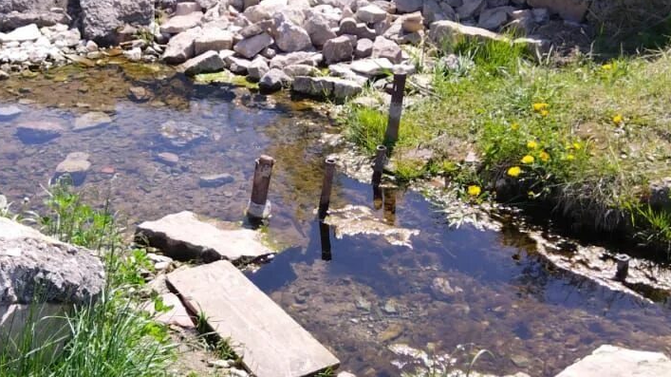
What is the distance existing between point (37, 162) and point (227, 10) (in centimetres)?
252

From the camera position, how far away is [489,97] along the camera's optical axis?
6.84 meters

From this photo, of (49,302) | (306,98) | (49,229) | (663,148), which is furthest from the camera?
(306,98)

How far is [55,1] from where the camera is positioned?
8174 millimetres

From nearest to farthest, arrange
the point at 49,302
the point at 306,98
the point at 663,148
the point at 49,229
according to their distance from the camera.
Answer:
the point at 49,302, the point at 49,229, the point at 663,148, the point at 306,98

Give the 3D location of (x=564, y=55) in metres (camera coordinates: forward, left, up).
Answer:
(7.49, -1.49, 0.88)

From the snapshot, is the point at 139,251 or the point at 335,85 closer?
the point at 139,251

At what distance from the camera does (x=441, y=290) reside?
551 cm

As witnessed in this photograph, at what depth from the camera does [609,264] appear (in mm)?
5830

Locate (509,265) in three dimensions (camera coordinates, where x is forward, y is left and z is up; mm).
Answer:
(5780, -867, -385)

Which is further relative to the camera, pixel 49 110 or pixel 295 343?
pixel 49 110

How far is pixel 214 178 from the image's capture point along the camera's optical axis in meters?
6.39

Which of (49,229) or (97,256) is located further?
(49,229)

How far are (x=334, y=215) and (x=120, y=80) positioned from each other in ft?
7.60

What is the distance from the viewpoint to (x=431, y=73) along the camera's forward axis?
7.39m

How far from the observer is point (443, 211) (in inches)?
244

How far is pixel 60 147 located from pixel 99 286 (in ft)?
10.8

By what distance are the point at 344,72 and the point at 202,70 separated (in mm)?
1024

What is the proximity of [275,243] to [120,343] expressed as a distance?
235 cm

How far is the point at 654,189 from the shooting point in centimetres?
593

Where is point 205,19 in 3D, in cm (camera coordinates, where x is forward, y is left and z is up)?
(829, 98, 128)

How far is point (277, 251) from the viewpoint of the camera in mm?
5692

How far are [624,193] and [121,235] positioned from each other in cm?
261
